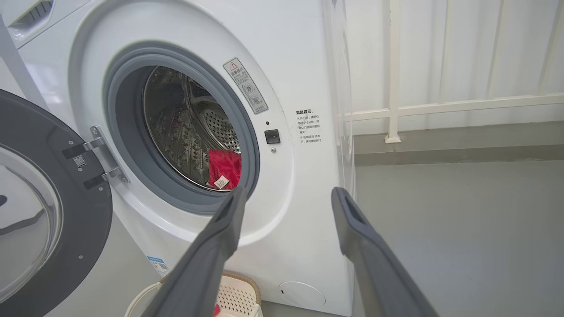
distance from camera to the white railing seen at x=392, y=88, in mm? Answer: 917 millimeters.
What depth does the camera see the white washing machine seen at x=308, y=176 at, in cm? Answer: 31.5 centimeters.
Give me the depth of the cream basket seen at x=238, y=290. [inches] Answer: 19.1 inches.
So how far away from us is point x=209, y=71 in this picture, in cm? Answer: 30.6 centimeters.
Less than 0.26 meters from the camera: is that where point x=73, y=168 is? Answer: No.
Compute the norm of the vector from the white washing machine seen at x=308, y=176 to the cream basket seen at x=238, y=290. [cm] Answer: 35.4 centimeters.
